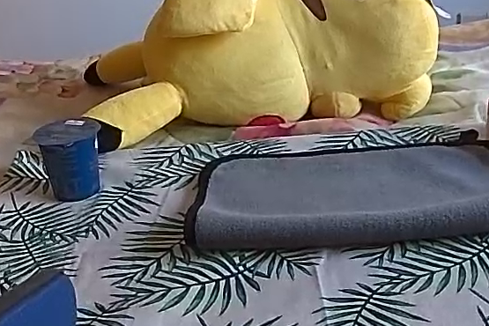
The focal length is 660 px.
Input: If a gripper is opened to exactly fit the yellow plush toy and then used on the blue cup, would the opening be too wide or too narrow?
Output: Too wide
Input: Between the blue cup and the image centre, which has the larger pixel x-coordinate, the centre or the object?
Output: The centre
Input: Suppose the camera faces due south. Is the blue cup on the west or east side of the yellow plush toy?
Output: East
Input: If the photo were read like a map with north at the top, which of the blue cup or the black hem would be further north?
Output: The blue cup
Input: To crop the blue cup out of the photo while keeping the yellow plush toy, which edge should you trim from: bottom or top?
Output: Bottom
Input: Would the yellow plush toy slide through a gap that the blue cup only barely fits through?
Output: No
